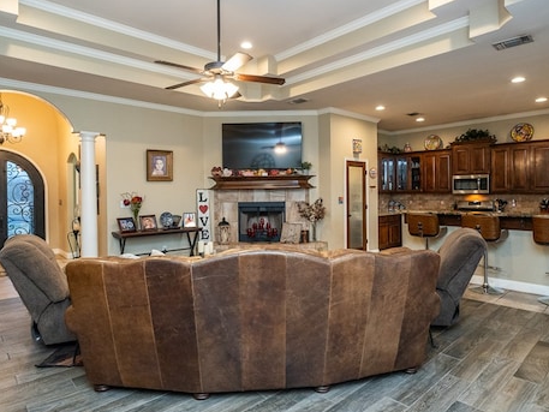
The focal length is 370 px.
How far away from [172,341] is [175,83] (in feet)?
13.7

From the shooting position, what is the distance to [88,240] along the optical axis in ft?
18.8

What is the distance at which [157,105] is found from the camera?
638 cm

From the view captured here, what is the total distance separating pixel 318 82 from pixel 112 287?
164 inches

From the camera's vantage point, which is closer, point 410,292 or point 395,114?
point 410,292

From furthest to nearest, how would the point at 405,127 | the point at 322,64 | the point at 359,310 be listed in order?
the point at 405,127
the point at 322,64
the point at 359,310

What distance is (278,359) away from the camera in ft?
8.21

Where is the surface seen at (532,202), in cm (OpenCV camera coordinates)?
(521, -8, 726)

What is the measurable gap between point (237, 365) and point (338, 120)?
17.0 ft

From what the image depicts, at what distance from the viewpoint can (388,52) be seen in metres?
4.47

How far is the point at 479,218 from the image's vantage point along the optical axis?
16.2ft

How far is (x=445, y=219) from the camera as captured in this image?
5562 mm

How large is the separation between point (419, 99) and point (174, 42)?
12.9 feet

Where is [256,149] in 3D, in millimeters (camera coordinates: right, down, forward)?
(-323, -1053, 6811)

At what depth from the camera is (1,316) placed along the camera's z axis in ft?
14.6

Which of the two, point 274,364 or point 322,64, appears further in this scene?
point 322,64

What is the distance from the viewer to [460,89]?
5440mm

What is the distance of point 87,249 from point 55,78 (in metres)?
2.48

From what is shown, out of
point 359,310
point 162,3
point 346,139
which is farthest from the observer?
point 346,139

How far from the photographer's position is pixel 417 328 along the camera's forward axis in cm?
276

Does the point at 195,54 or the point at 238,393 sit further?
the point at 195,54

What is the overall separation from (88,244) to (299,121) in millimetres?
4100

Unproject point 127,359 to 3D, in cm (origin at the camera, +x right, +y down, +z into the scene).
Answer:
(-99, 104, 257)
